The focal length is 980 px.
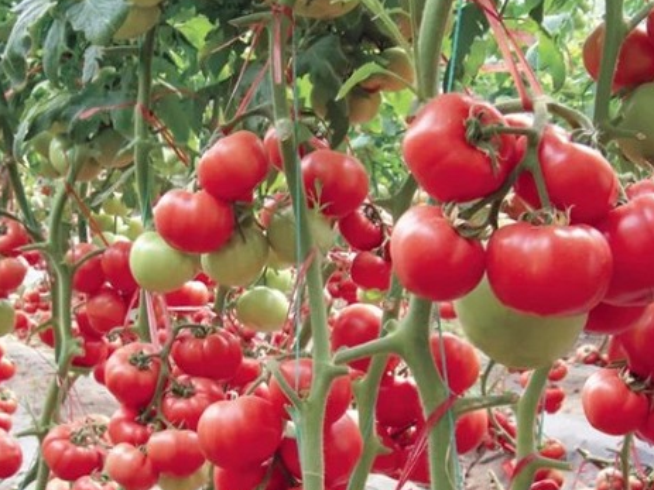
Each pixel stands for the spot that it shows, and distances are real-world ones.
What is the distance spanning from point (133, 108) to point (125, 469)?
1.53ft

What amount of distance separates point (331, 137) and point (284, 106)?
0.60 ft

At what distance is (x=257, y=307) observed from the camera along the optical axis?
1287 mm

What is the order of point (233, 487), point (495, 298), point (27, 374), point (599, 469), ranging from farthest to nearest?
point (27, 374) → point (599, 469) → point (233, 487) → point (495, 298)

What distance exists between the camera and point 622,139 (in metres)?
0.82

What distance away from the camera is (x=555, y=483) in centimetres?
292

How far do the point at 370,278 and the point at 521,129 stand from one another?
0.64 metres

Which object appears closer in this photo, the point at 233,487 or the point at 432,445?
the point at 432,445

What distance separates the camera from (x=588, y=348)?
4.71m

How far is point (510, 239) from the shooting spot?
608 mm

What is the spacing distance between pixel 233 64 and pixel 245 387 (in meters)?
0.43

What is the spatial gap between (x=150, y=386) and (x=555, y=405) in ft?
7.75

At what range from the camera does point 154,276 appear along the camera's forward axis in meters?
1.12

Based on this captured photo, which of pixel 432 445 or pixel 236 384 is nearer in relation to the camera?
pixel 432 445

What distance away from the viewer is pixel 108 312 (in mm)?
1504

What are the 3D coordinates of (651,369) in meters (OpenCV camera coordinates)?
(0.29, 0.11, 0.91)

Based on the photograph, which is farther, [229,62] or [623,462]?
[623,462]

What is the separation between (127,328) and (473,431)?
1.77 feet

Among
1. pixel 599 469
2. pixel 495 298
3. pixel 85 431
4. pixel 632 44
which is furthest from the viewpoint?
pixel 599 469

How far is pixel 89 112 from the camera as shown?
4.07 ft

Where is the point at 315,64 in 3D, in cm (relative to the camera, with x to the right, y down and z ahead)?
(-1, -20, 109)

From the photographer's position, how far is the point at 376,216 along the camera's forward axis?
1.18m

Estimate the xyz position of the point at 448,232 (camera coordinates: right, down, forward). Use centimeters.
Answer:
(8, -1, 62)
